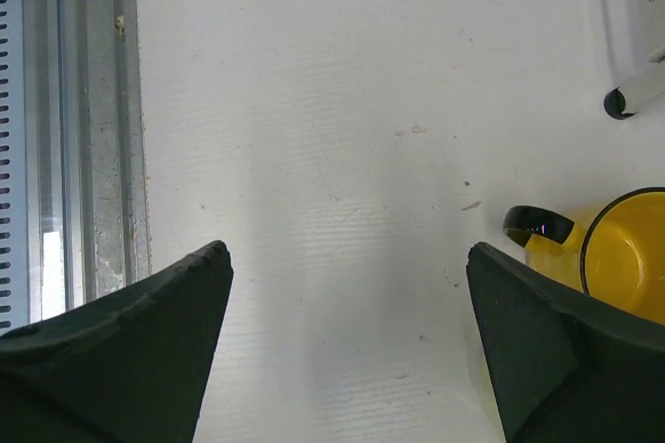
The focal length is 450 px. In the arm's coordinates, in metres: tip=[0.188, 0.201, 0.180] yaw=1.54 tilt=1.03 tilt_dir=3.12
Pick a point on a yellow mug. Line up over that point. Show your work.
Yellow mug: at (640, 252)
Spot straight below the gripper: (356, 260)
Error right in the picture ≈ 0.195 m
Error up in the picture ≈ 0.005 m
Picture right, in the arm's axes = (cos(yaw), sin(yaw)) = (cos(1.54), sin(1.54)) = (0.031, 1.000)
Picture up, in the arm's axes = (-sin(yaw), cos(yaw)) = (-1.000, 0.031)
Move = error right × picture right + error up × picture up = 0.195 × (0.031, 1.000) + 0.005 × (-1.000, 0.031) = (0.001, 0.195) m
Goal = tip + move = (0.188, 0.201) + (0.001, 0.195) = (0.189, 0.396) m
Length of the move = √(0.001² + 0.195²) = 0.195 m
Already lined up (within 0.02 m)? 0.195 ≥ 0.02, so no
